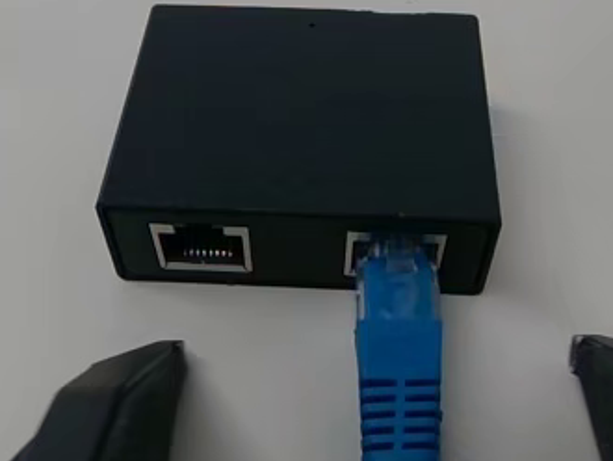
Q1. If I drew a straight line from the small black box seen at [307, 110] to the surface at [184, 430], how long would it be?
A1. The distance of the small black box seen at [307, 110] from the surface at [184, 430] is about 2 in.

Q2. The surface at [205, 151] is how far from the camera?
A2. The surface at [205, 151] appears at a camera distance of 4 in.

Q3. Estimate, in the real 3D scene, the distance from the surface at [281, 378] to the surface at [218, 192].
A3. The surface at [281, 378] and the surface at [218, 192] are 1 in apart.

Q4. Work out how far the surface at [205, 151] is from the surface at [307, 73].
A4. The actual distance between the surface at [205, 151] and the surface at [307, 73] is close to 1 in.

